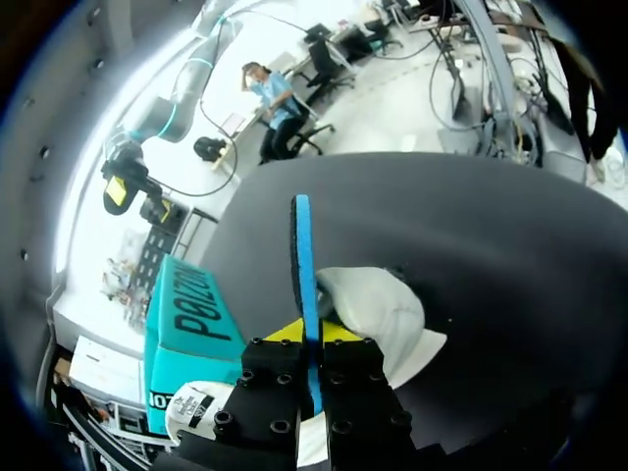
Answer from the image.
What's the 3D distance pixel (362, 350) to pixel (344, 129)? approx 2.259 m
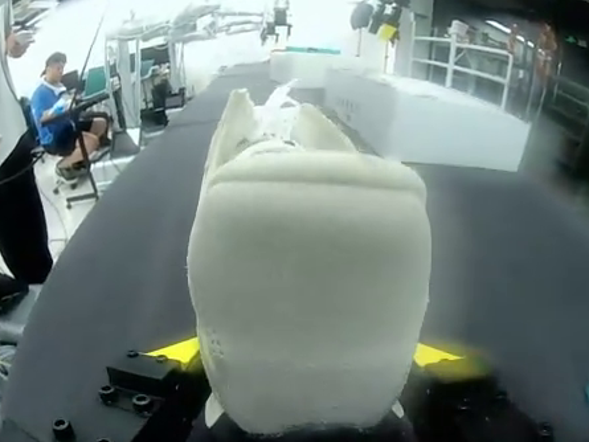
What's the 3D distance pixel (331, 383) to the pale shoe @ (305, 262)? approx 0.037 m
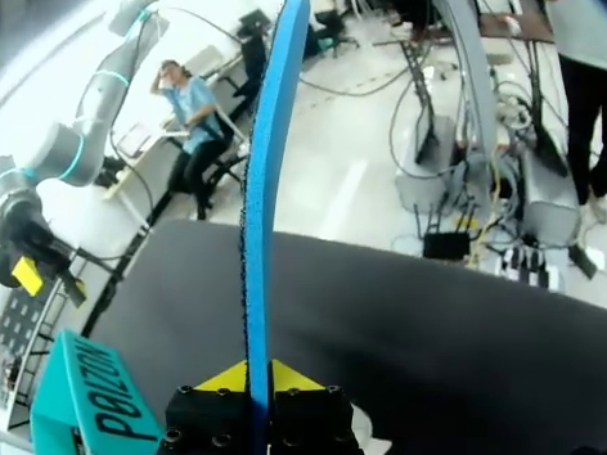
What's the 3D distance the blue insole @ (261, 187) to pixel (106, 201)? approx 3.026 m
